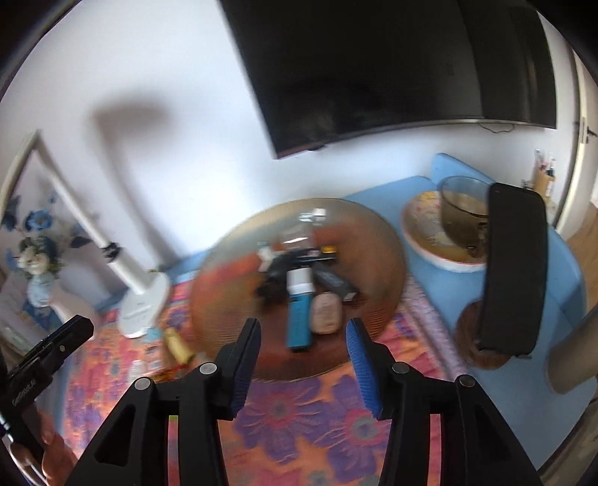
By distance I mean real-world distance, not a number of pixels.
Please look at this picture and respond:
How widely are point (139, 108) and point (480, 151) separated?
2.646 ft

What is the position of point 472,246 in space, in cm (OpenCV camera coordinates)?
(24.5, -2.7, 26.3)

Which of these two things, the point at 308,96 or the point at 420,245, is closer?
the point at 308,96

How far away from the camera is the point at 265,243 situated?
1.145ft

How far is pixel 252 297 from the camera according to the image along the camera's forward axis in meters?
0.333

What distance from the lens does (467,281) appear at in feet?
0.878

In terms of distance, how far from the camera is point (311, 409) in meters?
0.211

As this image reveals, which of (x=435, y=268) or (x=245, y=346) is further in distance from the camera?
(x=435, y=268)

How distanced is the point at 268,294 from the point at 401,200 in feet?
1.039

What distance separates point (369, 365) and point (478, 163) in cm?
70.5

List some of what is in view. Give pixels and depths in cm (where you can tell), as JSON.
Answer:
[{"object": "saucer", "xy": [426, 231], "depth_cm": 33.8}, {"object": "black upright slab", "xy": [512, 277]}, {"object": "blue stick", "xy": [299, 318], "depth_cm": 27.8}, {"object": "pink oval case", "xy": [327, 307], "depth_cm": 27.9}]

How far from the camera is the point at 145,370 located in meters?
0.268

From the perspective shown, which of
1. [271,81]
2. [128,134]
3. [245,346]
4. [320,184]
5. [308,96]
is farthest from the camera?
[320,184]

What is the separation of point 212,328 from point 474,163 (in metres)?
0.732

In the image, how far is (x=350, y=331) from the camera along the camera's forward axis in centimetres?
10.6

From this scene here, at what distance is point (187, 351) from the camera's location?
0.948 ft

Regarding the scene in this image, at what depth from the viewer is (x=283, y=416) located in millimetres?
212

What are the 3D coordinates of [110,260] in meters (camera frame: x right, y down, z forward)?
(-0.367, -0.009, 0.331)
